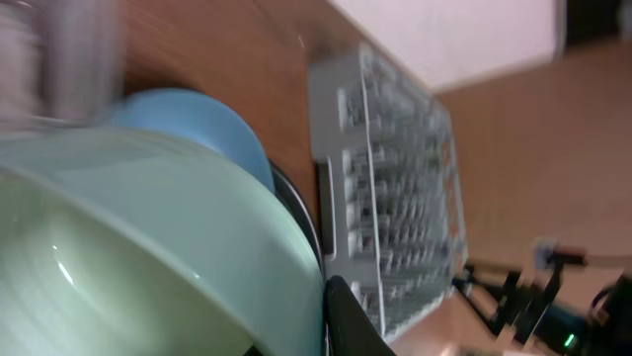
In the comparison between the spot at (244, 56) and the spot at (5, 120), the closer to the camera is the spot at (5, 120).
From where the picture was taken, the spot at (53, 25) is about 9.9 inches away.
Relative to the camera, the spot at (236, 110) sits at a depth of 15.8 inches.
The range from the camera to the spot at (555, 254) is 15.6 inches.
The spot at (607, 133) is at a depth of 31.0 inches.
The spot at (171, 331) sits 4.6 inches from the camera.
